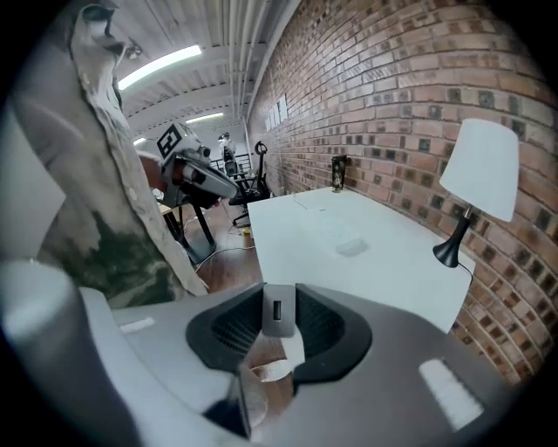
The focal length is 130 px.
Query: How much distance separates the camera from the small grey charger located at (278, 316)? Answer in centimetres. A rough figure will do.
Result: About 9 cm.
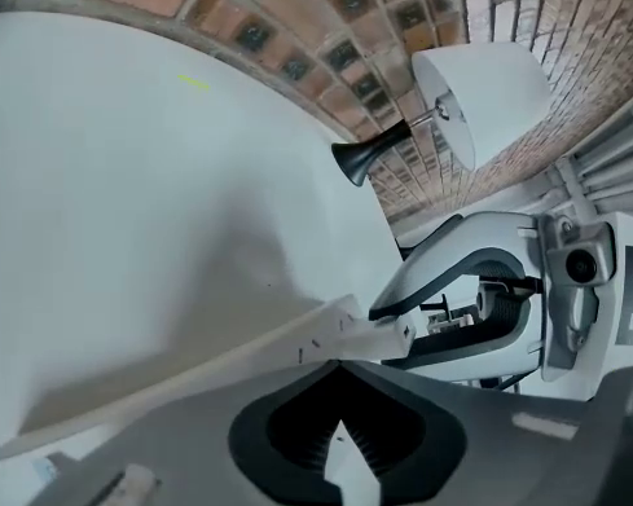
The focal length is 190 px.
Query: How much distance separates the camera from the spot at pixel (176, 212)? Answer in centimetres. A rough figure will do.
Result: About 10 cm.
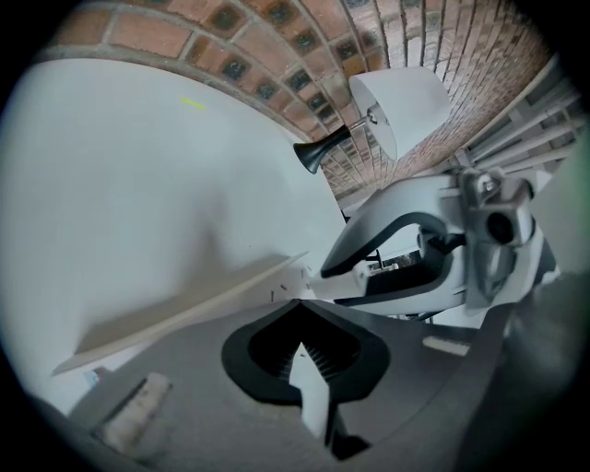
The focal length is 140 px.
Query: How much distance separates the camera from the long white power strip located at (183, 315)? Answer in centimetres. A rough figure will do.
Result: About 6 cm.
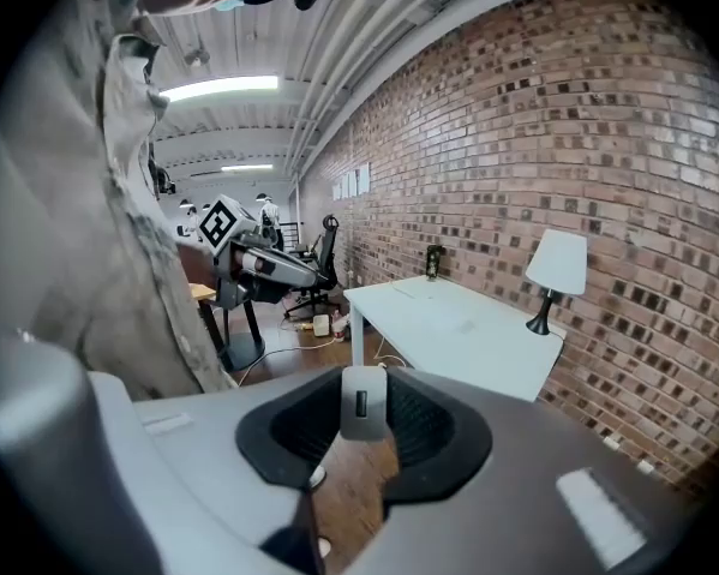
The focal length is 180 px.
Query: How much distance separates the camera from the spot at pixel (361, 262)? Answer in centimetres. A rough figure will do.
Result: About 206 cm.
